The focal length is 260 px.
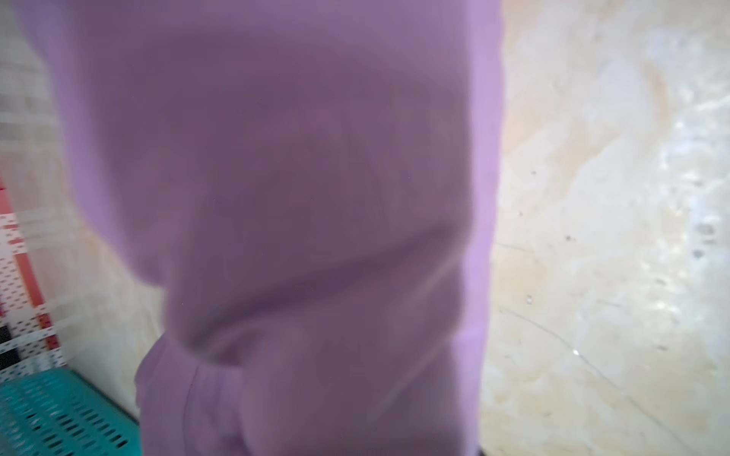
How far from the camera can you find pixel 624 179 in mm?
70

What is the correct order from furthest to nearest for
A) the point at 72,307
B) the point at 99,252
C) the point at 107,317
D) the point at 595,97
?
the point at 72,307 → the point at 107,317 → the point at 99,252 → the point at 595,97

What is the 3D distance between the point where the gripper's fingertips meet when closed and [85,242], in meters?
0.253

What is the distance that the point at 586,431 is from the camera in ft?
0.291

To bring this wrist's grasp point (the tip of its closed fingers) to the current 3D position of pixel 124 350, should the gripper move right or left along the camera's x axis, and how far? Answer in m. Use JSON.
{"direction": "left", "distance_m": 0.217}

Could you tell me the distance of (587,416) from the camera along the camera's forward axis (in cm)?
8.7

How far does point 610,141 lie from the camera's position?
6.9cm

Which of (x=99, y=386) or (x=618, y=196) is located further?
(x=99, y=386)

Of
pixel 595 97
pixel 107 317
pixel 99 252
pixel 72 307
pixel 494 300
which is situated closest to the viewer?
pixel 595 97

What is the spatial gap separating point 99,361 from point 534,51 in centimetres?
41.0

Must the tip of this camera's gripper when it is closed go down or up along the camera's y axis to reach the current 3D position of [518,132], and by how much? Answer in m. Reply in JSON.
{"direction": "up", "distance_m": 0.076}

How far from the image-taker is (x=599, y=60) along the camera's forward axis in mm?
66

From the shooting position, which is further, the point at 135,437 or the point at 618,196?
the point at 135,437

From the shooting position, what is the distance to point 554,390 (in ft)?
0.294

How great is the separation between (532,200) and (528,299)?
3.2 centimetres

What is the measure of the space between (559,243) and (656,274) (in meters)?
0.025

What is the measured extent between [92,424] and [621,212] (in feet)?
1.388

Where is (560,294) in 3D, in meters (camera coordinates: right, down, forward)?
(0.062, 0.021, 0.082)

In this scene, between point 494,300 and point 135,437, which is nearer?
point 494,300

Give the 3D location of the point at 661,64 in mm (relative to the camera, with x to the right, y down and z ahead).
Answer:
(71, -37, 62)

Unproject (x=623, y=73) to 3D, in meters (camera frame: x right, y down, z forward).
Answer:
(0.065, -0.036, 0.065)

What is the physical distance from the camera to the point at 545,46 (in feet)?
0.228

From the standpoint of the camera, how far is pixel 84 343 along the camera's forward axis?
10.37 inches

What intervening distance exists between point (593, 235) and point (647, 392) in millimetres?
51

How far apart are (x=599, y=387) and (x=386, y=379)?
0.231ft

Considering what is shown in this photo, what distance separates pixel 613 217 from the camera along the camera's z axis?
72 mm

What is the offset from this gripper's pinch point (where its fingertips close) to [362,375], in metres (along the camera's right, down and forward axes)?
(-0.002, -0.016, -0.033)
